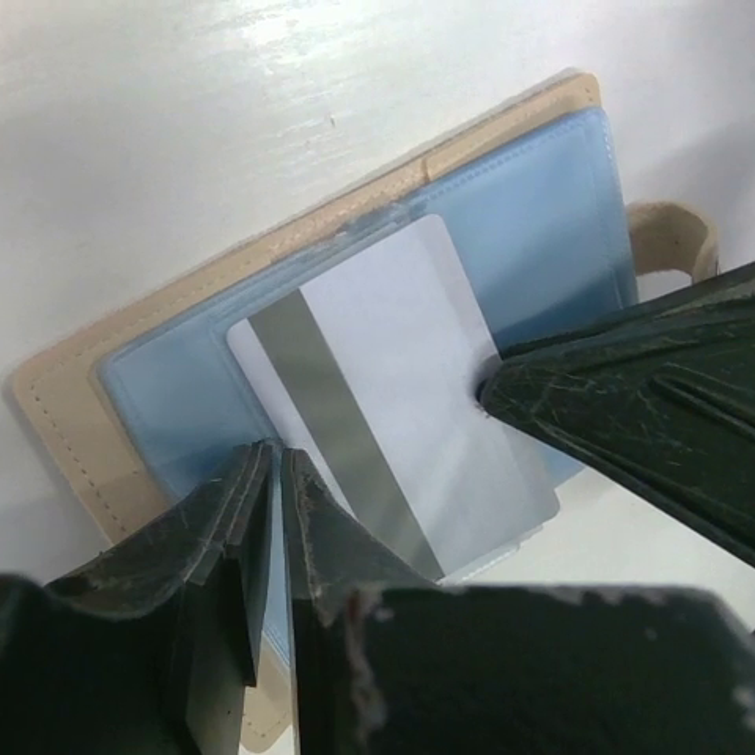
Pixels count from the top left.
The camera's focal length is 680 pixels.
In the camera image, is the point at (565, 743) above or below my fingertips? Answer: below
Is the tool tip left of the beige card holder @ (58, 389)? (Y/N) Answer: N
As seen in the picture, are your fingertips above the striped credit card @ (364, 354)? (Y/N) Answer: N
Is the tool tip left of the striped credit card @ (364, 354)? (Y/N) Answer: Y
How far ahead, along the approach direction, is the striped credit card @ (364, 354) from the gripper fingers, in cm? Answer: 2.1
